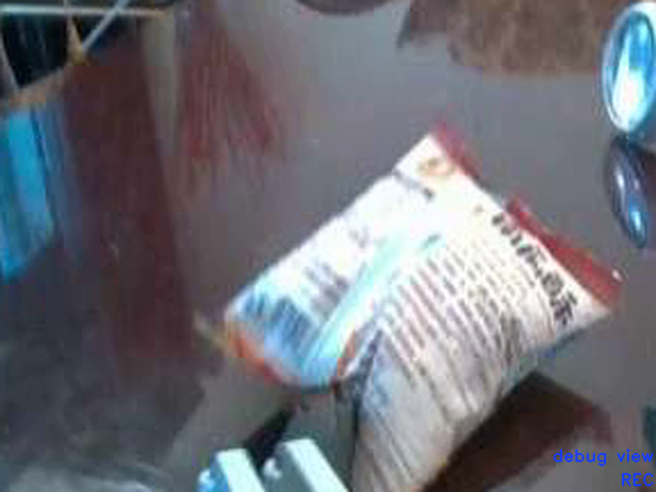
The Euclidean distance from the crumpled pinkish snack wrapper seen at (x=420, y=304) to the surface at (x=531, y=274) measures 4 centimetres.
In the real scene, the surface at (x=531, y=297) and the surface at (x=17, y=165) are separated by 32 centimetres, point to point.
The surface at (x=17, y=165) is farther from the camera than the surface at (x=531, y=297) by 22 centimetres.
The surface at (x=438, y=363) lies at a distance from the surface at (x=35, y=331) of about 17 centimetres.
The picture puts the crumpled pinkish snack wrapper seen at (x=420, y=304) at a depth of 21 centimetres.
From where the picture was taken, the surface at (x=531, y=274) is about 22 centimetres away.
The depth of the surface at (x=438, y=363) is 21 centimetres.
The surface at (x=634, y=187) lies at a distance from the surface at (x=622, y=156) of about 3 centimetres.
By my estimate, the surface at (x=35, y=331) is 30 centimetres from the camera.
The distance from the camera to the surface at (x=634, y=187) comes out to 33 centimetres.
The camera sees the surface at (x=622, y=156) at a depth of 35 centimetres.
